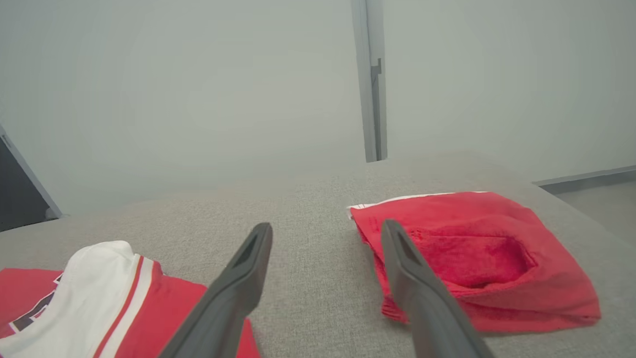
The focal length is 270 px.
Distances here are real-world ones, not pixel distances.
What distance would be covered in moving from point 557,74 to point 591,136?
260 mm

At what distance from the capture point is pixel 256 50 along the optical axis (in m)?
0.67

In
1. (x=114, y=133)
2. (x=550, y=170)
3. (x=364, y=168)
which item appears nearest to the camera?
(x=364, y=168)

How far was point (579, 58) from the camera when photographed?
0.70m

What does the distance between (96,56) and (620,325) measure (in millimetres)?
969

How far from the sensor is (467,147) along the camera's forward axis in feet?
2.61

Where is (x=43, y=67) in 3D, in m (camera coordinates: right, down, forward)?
(-0.665, -0.271, 0.663)

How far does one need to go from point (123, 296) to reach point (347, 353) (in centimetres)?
16.7

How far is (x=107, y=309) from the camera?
0.590 feet

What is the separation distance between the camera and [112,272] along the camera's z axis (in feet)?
0.69

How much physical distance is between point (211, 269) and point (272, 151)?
0.54m

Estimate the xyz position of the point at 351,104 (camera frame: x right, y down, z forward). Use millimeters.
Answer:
(87, -192, 732)

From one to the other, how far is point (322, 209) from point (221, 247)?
128 mm

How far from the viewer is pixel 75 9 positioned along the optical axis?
0.62m

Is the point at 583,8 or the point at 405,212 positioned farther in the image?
the point at 583,8

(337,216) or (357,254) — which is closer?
(357,254)

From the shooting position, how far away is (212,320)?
0.06 meters

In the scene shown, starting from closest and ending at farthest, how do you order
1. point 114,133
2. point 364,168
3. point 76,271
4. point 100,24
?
1. point 76,271
2. point 364,168
3. point 100,24
4. point 114,133

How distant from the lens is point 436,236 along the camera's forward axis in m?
0.18

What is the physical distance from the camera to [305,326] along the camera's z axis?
197 millimetres

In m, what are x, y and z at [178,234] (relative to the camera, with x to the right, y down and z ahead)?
(-0.176, 0.070, 0.338)

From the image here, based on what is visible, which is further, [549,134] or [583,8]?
[549,134]

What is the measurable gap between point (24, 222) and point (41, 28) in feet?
4.14
